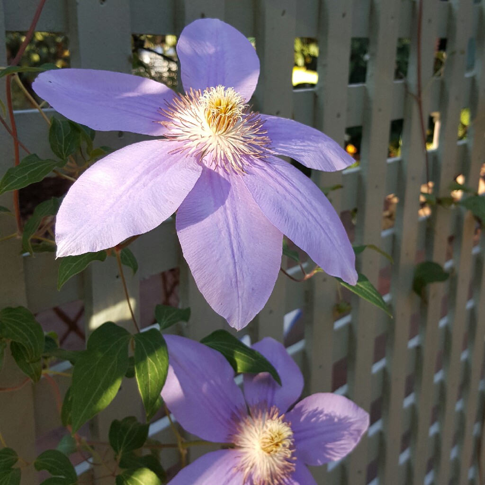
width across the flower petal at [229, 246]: 3.4 cm
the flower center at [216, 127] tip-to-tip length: 4.3 cm
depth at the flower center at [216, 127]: 30.5 cm
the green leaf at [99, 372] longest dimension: 4.8 cm
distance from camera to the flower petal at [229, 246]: 27.7 cm
